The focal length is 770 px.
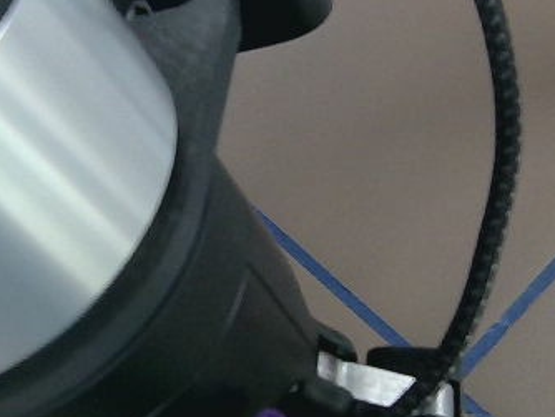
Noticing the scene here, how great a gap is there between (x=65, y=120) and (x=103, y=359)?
0.152ft

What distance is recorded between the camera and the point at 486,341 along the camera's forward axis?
1.725ft

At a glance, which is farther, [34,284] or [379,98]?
[379,98]

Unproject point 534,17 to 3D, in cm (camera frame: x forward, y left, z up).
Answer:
(66.2, -21.4, 16.0)

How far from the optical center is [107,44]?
4.99 inches

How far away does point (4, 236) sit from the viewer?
114 millimetres

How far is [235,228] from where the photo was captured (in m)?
0.160

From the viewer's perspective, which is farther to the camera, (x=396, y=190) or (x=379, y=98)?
(x=379, y=98)

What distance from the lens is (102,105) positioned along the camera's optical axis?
0.406 ft

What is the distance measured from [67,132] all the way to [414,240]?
0.468 meters

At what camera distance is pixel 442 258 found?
0.557 metres

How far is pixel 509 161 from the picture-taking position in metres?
0.199

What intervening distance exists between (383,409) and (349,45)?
49.2cm

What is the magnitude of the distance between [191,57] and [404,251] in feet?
1.373

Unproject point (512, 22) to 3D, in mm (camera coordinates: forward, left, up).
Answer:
(661, -196, 156)

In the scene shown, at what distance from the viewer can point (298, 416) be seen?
0.198m

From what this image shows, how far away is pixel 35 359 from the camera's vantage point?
0.430ft

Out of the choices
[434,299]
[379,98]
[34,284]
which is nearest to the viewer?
[34,284]

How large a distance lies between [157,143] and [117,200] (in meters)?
0.014

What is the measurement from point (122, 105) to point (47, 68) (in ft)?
0.055

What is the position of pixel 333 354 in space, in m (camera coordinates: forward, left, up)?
(0.212, -0.015, -0.041)

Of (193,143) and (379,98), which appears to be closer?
(193,143)

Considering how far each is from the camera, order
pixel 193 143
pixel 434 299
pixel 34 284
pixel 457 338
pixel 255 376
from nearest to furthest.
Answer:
pixel 34 284 < pixel 193 143 < pixel 255 376 < pixel 457 338 < pixel 434 299
